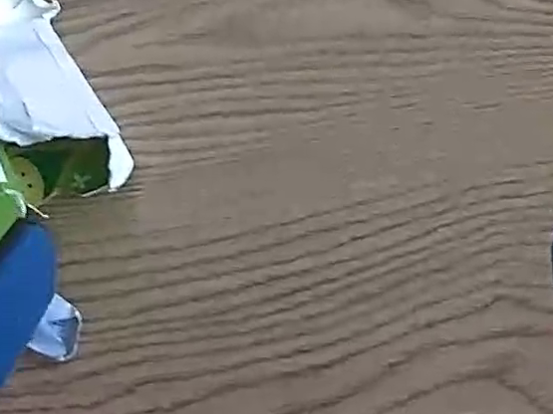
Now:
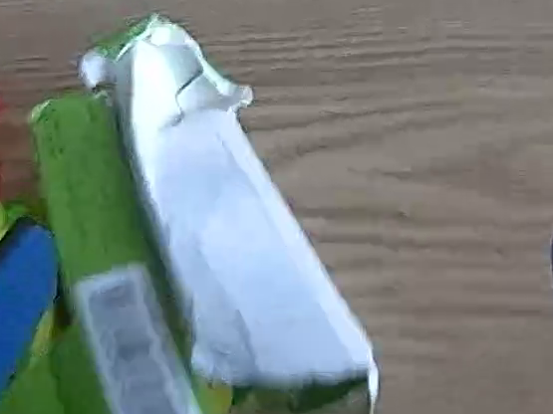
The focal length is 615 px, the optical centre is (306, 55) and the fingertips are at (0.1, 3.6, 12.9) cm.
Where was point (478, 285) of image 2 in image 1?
[213, 98]
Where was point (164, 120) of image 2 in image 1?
[0, 24]
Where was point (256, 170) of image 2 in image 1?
[54, 42]
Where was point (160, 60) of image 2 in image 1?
out of view
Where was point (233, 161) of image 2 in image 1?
[40, 39]
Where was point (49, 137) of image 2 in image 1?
out of view
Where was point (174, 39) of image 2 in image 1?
out of view
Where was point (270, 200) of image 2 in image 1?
[60, 55]
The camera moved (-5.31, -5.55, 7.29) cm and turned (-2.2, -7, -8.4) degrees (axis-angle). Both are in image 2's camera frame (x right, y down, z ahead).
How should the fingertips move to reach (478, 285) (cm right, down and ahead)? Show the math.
Match in image 1: (213, 98)
Lens distortion: too large to triangulate
Estimated depth ~ 14.8 cm
Right of the camera ~ 4.5 cm
Down from the camera ~ 6.0 cm
Offset = (right, down, depth) - fingertips = (4.5, 6.0, 14.8) - (0.1, 3.6, 12.9) = (4.4, 2.4, 1.9) cm
Between the fingers? no
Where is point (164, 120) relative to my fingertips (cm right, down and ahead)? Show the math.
Match in image 1: (0, 24)
Lens distortion: too large to triangulate
Estimated depth ~ 15.4 cm
Right of the camera = (x - centre x) * depth / focal length = (164 - 306) * 15.4 / 615 = -3.6 cm
Down from the camera = (y - centre y) * depth / focal length = (120 - 55) * 15.4 / 615 = 1.6 cm
Offset = (right, down, depth) - fingertips = (-3.6, 1.6, 15.4) - (0.1, 3.6, 12.9) = (-3.7, -2.0, 2.5) cm
Between the fingers? no
